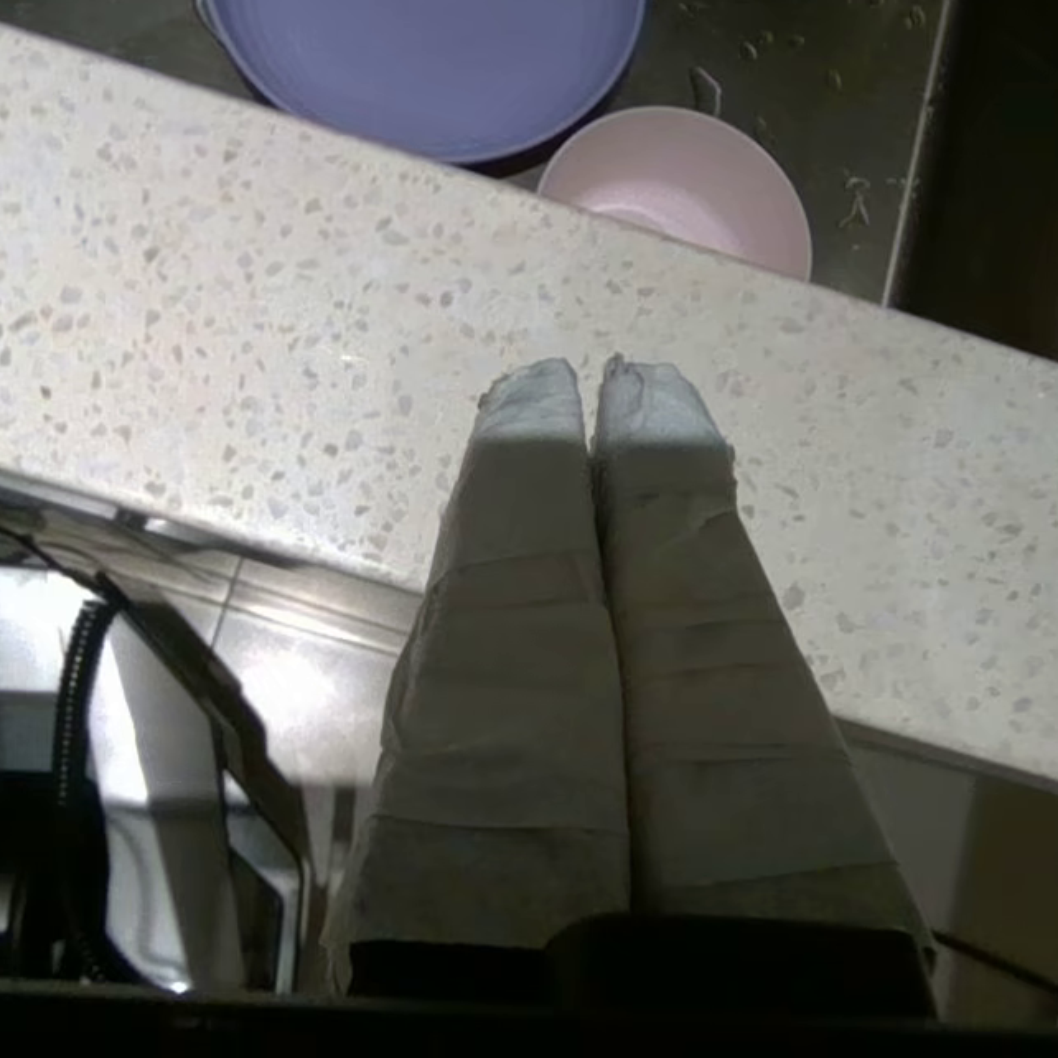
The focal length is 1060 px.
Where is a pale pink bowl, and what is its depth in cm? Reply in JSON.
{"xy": [661, 165], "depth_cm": 45.9}
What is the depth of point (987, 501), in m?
0.237
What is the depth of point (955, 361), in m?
0.243
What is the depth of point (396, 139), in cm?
46.1
